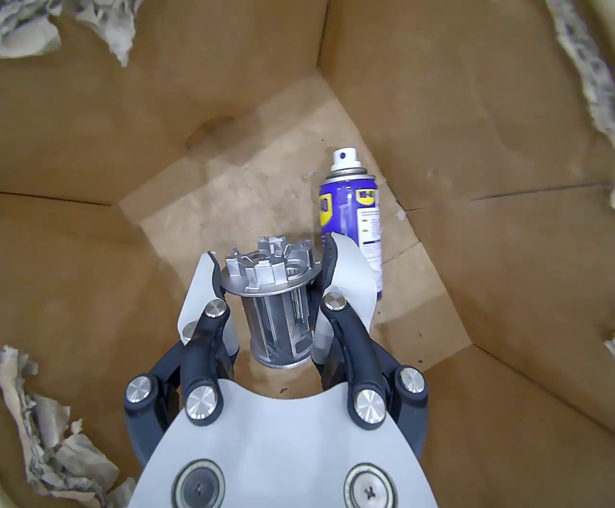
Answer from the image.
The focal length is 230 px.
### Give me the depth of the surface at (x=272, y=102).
~7.8 inches

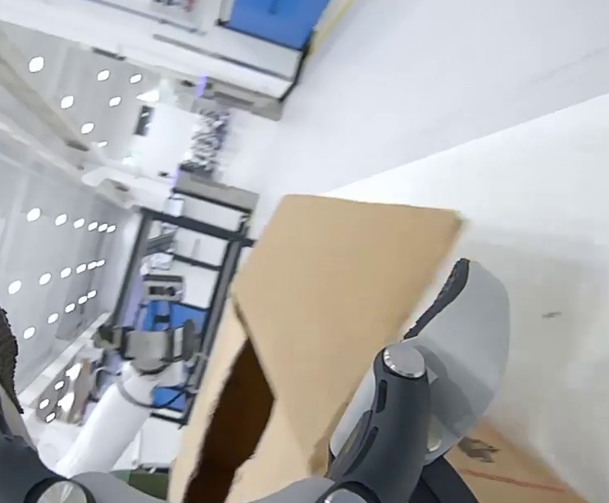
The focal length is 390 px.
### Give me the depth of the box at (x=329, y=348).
~6.7 inches

